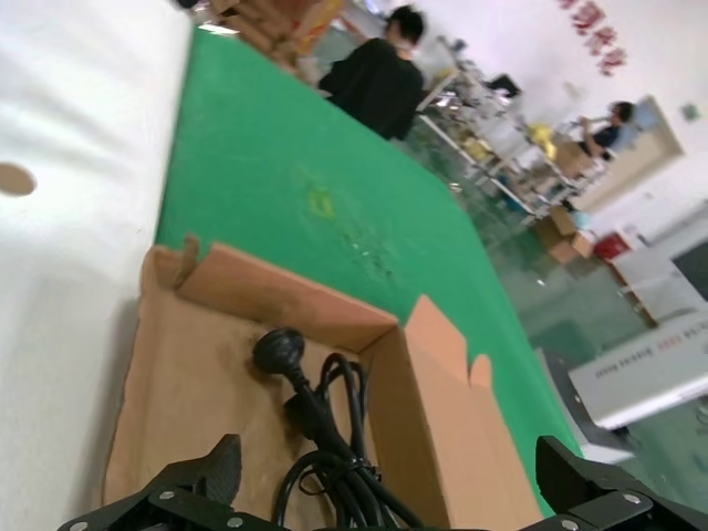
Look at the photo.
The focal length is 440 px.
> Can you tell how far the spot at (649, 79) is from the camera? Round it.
4.9m.
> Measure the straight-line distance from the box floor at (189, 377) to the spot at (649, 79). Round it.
6.2m.
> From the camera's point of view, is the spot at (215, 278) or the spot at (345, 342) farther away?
The spot at (345, 342).
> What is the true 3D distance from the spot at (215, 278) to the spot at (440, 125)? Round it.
4.7m.
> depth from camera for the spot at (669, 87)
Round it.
5.0m.
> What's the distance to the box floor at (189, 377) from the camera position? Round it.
0.3m.
